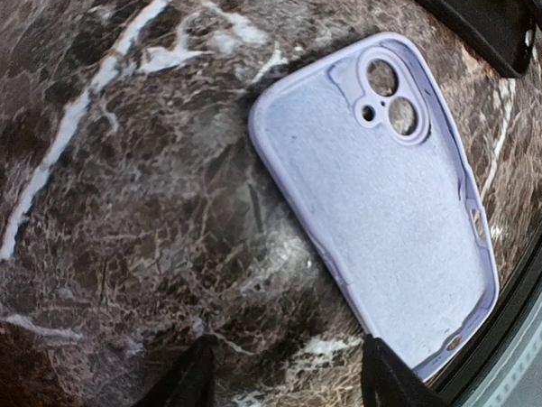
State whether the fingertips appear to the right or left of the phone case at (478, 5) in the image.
Left.

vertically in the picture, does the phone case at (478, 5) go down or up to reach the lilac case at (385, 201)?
Down.

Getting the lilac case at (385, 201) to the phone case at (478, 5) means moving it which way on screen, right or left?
Right.

